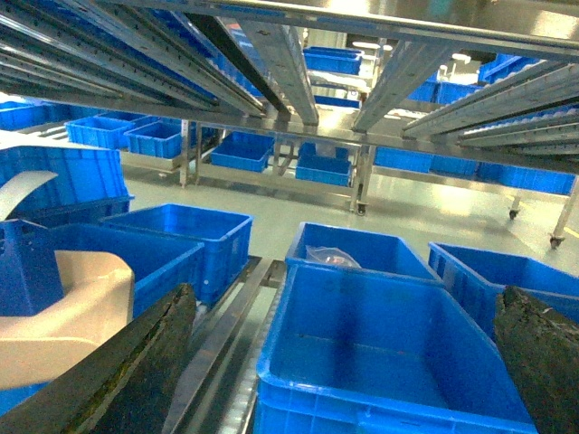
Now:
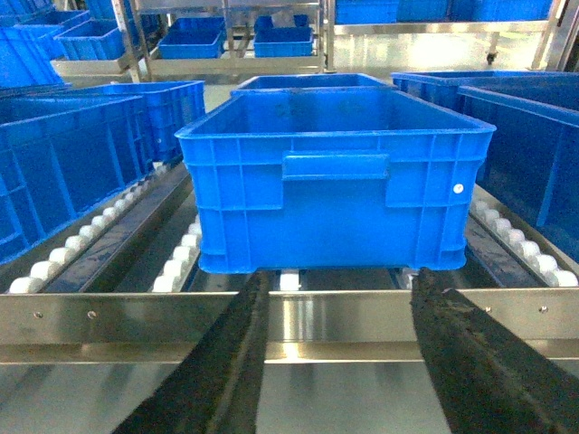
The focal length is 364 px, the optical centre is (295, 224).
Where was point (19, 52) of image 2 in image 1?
[102, 171]
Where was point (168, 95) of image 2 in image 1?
[225, 242]
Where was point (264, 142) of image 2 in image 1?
[342, 402]
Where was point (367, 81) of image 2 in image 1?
[408, 256]
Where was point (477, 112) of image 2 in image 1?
hidden
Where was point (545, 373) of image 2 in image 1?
on the gripper
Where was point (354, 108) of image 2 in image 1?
[400, 295]
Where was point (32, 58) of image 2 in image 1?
[110, 174]
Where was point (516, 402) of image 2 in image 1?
on the gripper
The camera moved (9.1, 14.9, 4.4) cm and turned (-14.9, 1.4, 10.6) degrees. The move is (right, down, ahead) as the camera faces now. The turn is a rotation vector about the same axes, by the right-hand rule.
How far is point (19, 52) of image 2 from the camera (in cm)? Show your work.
Same point in image 1: (102, 171)
Lens distortion: small
With the camera's turn undone = (102, 171) rotated by (14.9, -1.4, -10.6) degrees = (62, 109)
Disparity in y = 109 − 52 = 57 px
Pixels from centre = 109 − 224 = -115 px
Depth = (focal length × move down − pixels from centre × move ahead) / disparity = (364 × 14.9 − (-115) × 4.4) / 57 = (5423.6 − (-506)) / 57 = 5929.6 / 57 = 104.0 cm
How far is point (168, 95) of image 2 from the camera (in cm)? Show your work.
Same point in image 1: (225, 242)
Lens distortion: small
With the camera's turn undone = (225, 242) rotated by (14.9, -1.4, -10.6) degrees = (210, 160)
Disparity in y = 160 − 95 = 65 px
Pixels from centre = 160 − 224 = -64 px
Depth = (focal length × move down − pixels from centre × move ahead) / disparity = (364 × 14.9 − (-64) × 4.4) / 65 = (5423.6 − (-281.6)) / 65 = 5705.2 / 65 = 87.8 cm
